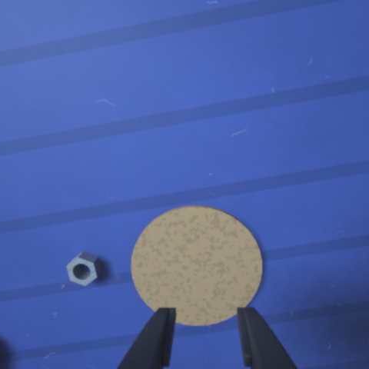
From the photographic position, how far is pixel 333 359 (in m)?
0.223

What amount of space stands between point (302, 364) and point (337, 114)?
7.61 inches

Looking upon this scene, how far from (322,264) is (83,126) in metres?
0.190

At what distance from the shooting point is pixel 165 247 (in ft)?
0.675

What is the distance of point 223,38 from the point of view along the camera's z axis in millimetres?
175

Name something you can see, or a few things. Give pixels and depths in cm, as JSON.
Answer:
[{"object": "nut", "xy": [82, 274], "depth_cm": 21.5}, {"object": "coaster", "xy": [197, 264], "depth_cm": 20.7}]

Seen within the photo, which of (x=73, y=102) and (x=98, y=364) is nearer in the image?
(x=73, y=102)

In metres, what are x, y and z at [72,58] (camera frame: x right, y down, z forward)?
(-0.069, -0.077, 0.185)

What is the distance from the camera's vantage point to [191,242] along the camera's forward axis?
0.203 meters

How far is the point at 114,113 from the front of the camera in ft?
0.625

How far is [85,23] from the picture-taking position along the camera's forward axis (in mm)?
179

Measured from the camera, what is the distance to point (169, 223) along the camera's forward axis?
0.661 feet

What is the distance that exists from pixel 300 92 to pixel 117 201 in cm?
14.0

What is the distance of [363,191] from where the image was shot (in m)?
0.190

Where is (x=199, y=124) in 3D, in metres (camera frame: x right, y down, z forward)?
(0.010, -0.038, 0.188)

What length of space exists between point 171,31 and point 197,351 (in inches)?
9.07
